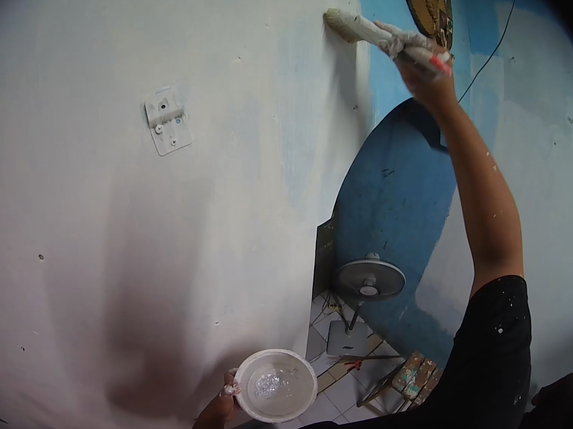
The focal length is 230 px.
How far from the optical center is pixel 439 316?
1.215 metres

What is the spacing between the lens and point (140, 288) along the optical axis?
0.851 feet

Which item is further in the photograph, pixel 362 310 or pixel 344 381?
pixel 362 310

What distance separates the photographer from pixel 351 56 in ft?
0.968

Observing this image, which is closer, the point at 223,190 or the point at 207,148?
the point at 207,148

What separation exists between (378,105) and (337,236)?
161.0cm

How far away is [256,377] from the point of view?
0.435 metres

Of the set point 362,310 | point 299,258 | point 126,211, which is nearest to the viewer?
point 126,211

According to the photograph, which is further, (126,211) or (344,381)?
(344,381)

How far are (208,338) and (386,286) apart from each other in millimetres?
1099

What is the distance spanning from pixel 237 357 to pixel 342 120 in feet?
1.807

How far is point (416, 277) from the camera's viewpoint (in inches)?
55.25

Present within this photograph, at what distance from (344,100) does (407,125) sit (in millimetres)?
1076

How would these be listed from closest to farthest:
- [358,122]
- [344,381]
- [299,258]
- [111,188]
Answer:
[111,188] → [358,122] → [299,258] → [344,381]

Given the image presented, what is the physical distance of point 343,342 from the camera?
1787mm

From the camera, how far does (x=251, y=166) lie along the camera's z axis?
0.292 m

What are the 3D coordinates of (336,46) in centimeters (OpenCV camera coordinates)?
(8.0, -25.0, 27.3)

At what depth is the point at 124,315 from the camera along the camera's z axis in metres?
0.254

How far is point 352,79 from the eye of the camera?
31.8 cm

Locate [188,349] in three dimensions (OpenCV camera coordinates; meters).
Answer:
(-0.188, 0.267, 0.372)

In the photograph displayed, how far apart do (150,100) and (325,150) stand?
25.9 cm

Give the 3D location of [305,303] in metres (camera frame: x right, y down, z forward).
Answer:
(0.048, 0.210, 0.524)

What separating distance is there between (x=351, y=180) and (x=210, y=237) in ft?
4.806
